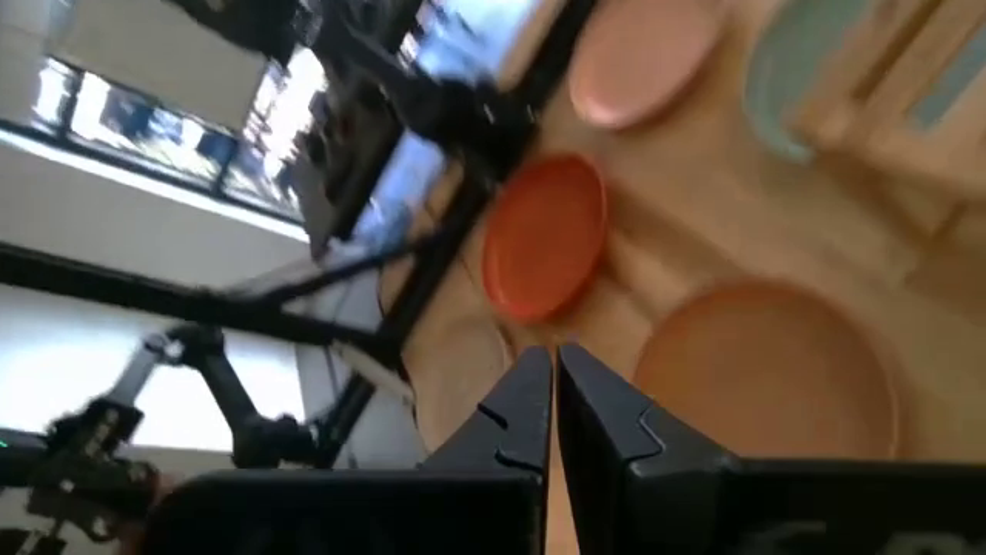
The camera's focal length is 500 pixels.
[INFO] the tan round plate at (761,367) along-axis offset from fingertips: 22.4 centimetres
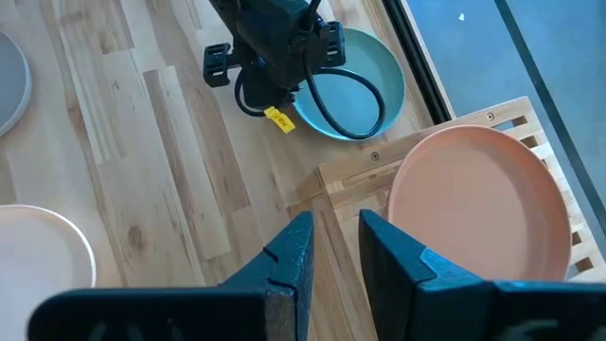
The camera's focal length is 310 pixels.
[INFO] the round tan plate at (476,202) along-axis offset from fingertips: 17.8 centimetres
